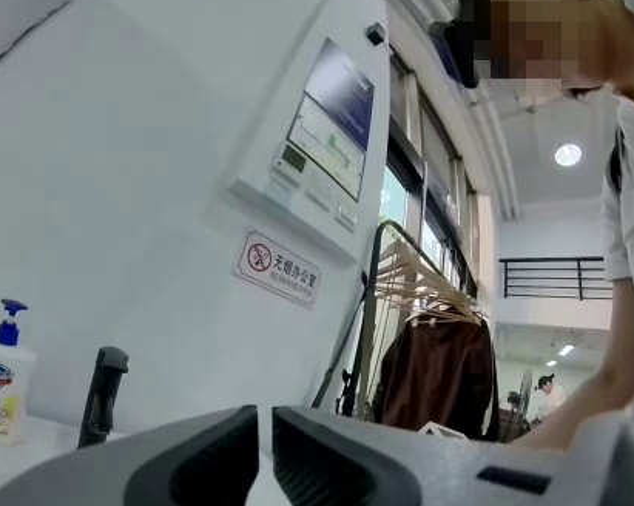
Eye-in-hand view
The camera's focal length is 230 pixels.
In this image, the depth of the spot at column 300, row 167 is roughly 23.3 inches.
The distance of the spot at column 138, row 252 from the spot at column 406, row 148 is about 80.1 inches.
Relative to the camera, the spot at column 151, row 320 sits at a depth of 13.4 inches.
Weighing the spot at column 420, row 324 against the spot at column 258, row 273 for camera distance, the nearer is the spot at column 258, row 273.
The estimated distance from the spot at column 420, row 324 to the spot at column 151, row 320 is 50.7 inches.
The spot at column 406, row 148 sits 73.8 inches from the camera.
